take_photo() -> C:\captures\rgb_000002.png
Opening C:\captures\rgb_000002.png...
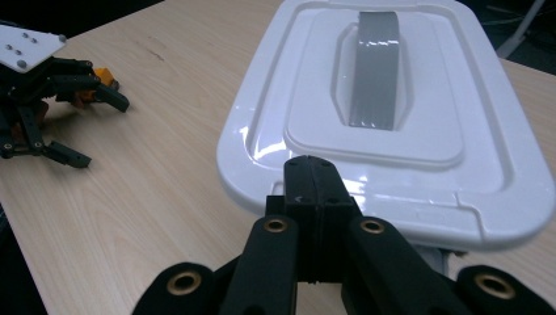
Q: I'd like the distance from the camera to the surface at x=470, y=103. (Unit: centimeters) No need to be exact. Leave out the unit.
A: 18
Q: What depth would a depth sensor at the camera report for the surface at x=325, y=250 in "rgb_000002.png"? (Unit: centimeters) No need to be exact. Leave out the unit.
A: 8
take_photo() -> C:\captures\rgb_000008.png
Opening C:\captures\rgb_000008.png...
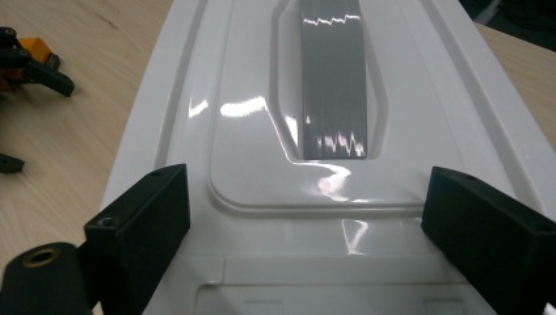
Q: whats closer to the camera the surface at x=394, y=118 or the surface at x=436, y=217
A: surface at x=436, y=217
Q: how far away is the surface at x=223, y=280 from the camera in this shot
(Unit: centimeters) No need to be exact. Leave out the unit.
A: 9
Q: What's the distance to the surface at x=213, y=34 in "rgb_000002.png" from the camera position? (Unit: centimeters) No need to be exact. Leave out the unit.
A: 50
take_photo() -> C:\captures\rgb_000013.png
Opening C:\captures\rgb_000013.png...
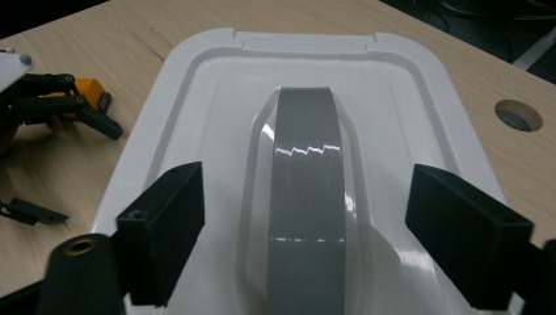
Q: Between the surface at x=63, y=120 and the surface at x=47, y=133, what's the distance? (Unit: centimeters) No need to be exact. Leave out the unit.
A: 2
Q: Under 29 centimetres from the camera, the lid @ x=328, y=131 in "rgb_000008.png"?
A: Yep.
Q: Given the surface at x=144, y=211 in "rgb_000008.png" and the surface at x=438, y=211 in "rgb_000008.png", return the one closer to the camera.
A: surface at x=144, y=211 in "rgb_000008.png"
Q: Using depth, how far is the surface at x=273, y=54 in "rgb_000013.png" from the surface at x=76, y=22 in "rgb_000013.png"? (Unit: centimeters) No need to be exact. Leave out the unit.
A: 40
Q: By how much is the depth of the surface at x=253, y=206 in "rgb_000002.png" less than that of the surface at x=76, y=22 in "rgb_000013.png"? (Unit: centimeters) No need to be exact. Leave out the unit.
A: 29
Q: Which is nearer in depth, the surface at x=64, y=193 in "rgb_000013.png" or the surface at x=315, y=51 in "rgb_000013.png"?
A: surface at x=315, y=51 in "rgb_000013.png"
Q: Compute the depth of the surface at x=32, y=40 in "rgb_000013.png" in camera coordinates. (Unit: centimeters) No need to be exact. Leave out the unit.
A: 39
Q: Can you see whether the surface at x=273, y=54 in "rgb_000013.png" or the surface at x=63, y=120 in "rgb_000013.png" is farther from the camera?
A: surface at x=63, y=120 in "rgb_000013.png"
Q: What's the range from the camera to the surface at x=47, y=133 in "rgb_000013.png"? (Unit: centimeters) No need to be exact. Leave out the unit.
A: 31
